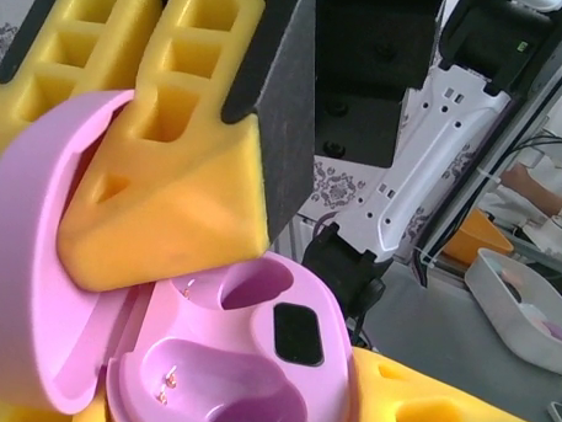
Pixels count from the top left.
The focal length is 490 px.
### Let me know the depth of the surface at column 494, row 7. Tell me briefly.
The camera is 42.7 centimetres from the surface at column 494, row 7.

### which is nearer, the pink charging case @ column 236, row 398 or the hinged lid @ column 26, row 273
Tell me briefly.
Looks like the hinged lid.

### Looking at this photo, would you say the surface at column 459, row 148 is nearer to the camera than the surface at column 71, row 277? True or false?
false

